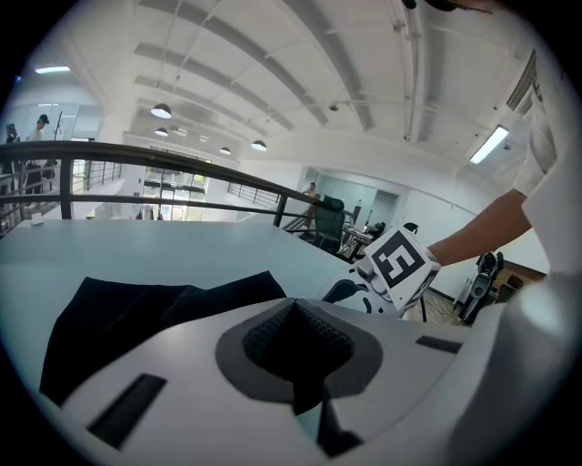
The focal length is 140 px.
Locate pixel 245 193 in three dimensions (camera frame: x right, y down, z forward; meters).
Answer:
(-2.464, -1.973, 6.708)

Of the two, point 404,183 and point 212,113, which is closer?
point 404,183

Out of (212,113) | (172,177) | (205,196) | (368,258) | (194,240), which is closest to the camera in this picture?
(368,258)

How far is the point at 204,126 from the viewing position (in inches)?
190.32

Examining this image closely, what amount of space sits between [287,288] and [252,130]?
7.03 metres

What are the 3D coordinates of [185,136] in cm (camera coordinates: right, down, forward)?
(-483.8, -433.2, 451.4)

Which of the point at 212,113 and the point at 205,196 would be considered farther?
the point at 205,196

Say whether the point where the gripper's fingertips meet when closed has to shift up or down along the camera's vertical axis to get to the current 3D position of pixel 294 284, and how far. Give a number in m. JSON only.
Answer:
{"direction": "down", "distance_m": 0.095}

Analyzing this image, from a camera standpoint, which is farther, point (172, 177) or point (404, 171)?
point (172, 177)

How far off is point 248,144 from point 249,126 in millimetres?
1786

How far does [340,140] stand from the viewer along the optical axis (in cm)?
394.2

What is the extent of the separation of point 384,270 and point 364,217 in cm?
569.5

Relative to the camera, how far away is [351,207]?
533.4cm

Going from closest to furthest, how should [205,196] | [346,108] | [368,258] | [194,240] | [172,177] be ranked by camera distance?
1. [368,258]
2. [194,240]
3. [346,108]
4. [172,177]
5. [205,196]

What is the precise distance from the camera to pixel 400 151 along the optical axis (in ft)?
9.70

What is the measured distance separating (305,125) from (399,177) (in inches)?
148.82

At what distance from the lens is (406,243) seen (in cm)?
13.6

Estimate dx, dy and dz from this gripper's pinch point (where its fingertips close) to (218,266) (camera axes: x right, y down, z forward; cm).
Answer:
(-20.7, 3.9, 22.7)

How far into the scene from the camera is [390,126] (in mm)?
2693

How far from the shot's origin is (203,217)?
695.7 centimetres

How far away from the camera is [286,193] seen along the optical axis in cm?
121.4

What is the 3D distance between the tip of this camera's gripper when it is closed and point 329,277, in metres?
0.39

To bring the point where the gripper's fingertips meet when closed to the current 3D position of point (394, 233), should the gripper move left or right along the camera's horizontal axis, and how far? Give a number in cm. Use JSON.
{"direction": "right", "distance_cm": 12.1}

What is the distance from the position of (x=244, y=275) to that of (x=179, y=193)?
8.72 metres

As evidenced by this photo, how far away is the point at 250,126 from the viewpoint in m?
4.88

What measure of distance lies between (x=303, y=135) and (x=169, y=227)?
227.87 inches

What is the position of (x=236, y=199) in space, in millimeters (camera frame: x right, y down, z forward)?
(-3012, -1718, 6969)
